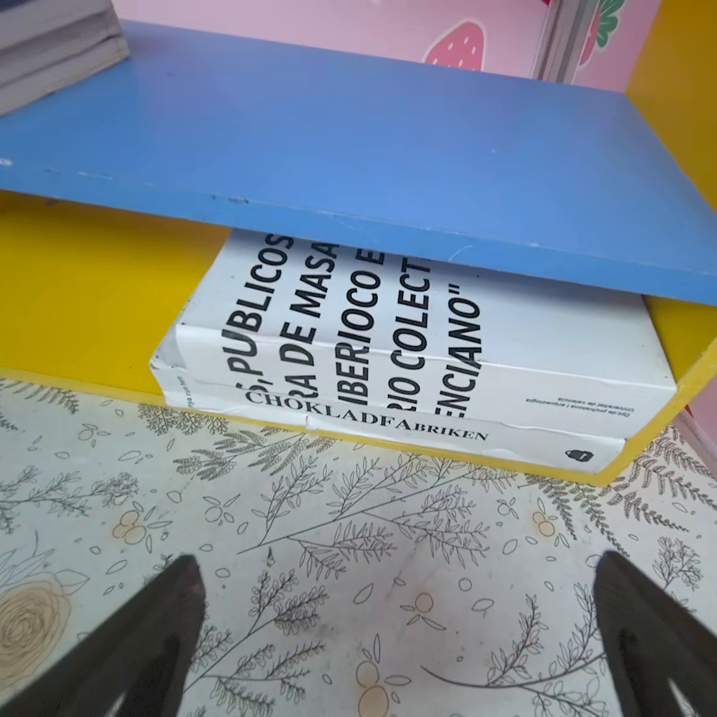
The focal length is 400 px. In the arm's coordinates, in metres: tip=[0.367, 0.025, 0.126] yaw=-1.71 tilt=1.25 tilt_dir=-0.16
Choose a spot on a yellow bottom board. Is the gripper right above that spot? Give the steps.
Yellow bottom board: pixel (49, 279)
Where the gripper would land: (375, 672)
Gap right in the picture ≈ -0.251 m
Gap up in the picture ≈ 0.216 m
Picture right, in the arm's axes = (cos(yaw), sin(yaw)) = (cos(-1.71), sin(-1.71)) = (-0.139, -0.990)
Picture up, in the arm's axes = (-sin(yaw), cos(yaw)) = (0.990, -0.139)
Move = gap right × picture right + gap up × picture up = -0.251 × (-0.139, -0.990) + 0.216 × (0.990, -0.139) = (0.249, 0.218) m
New position = tip + move = (0.367, 0.025) + (0.249, 0.218) = (0.616, 0.243) m
Length of the move = √(0.249² + 0.218²) = 0.331 m
Lined up (within 0.02 m)? 0.331 ≥ 0.02, so no
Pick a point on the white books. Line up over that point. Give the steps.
White books: pixel (422, 347)
Where the gripper would land: (375, 672)
Gap right in the picture ≈ 0.014 m
Gap up in the picture ≈ 0.096 m
Picture right, in the arm's axes = (cos(yaw), sin(yaw)) = (cos(-1.71), sin(-1.71)) = (-0.139, -0.990)
Picture up, in the arm's axes = (-sin(yaw), cos(yaw)) = (0.990, -0.139)
Move = gap right × picture right + gap up × picture up = 0.014 × (-0.139, -0.990) + 0.096 × (0.990, -0.139) = (0.093, -0.027) m
New position = tip + move = (0.367, 0.025) + (0.093, -0.027) = (0.460, -0.002) m
Length of the move = √(0.093² + (-0.027)²) = 0.097 m
Lined up already (within 0.02 m)? 0.097 ≥ 0.02, so no
